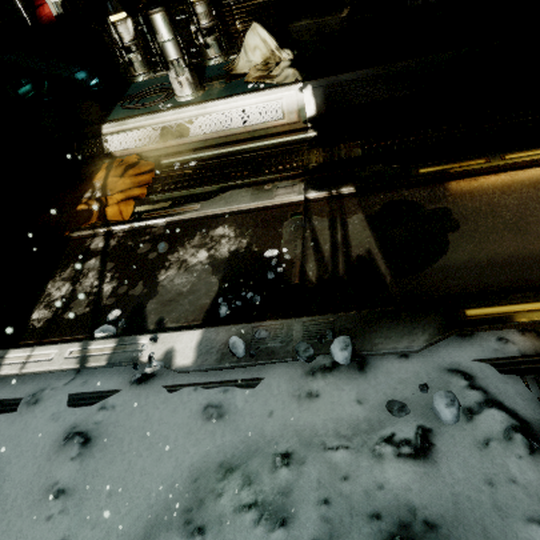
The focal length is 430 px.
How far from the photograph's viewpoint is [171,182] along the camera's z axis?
5057mm

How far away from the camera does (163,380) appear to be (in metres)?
2.97

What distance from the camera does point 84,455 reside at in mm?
2670

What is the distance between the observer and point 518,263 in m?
2.87

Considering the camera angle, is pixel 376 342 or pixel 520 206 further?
pixel 520 206

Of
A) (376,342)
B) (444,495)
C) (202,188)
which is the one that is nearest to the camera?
(444,495)

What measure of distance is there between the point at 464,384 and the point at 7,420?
116 inches

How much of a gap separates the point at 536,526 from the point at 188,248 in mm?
3171

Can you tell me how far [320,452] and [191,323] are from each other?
150cm

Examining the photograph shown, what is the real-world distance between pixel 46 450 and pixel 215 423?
1.09m

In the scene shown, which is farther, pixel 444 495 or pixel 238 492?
pixel 238 492

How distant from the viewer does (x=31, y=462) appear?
2.78 metres

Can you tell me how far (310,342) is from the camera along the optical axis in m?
2.84

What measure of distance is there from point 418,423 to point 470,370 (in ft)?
1.57

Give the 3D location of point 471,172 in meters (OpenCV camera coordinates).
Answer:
(1.84, -0.89, 3.72)

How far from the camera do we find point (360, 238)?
3.49 metres

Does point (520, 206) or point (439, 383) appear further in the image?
point (520, 206)

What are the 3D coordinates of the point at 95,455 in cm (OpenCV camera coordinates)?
(-101, 106, 267)

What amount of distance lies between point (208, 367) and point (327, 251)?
1307 mm

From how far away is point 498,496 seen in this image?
181 cm

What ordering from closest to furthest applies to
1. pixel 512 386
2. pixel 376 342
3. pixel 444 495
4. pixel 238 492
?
pixel 444 495
pixel 238 492
pixel 512 386
pixel 376 342

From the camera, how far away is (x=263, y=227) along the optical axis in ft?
13.0

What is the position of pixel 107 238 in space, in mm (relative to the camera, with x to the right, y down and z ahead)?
(-1683, -355, 4542)
